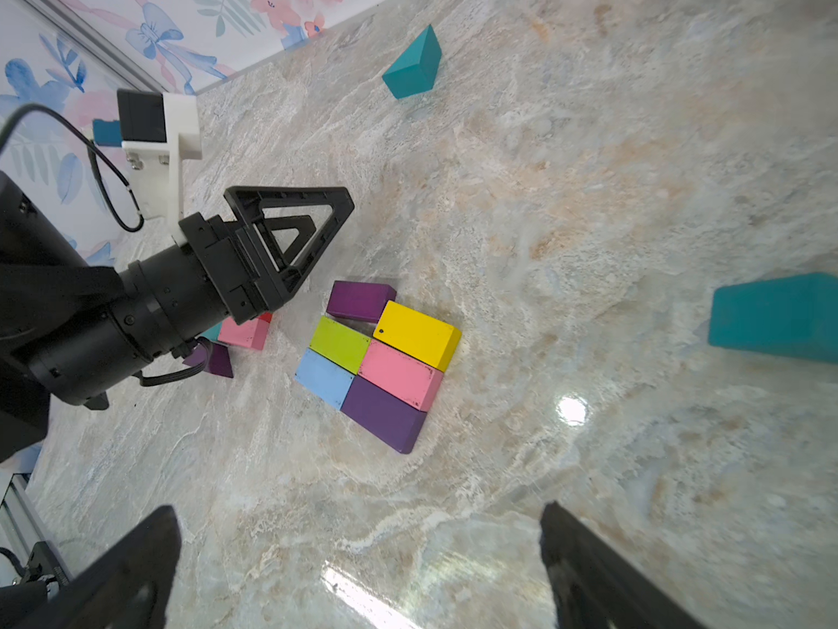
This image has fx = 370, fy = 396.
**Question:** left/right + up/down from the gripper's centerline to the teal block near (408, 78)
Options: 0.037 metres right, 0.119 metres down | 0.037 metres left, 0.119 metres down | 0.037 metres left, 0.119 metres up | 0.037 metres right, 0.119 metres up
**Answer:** 0.037 metres right, 0.119 metres up

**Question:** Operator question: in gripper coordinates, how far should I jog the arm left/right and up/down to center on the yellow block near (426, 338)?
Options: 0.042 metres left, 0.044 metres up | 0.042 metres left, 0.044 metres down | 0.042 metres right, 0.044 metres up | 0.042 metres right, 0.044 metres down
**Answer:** 0.042 metres right, 0.044 metres down

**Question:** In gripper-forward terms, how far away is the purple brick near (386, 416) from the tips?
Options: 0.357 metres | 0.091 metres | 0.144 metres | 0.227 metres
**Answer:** 0.144 metres

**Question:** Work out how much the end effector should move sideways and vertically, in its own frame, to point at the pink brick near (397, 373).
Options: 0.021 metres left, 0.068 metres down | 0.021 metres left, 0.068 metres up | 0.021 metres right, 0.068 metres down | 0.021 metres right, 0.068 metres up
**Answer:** 0.021 metres right, 0.068 metres down

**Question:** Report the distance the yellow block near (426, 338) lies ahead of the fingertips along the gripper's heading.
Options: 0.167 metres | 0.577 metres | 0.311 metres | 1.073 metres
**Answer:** 0.167 metres

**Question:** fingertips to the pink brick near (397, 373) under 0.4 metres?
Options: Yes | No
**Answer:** Yes

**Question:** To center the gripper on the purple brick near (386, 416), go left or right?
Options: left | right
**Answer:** right

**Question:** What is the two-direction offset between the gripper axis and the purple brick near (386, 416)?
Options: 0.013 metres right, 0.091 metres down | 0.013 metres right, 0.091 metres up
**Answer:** 0.013 metres right, 0.091 metres down

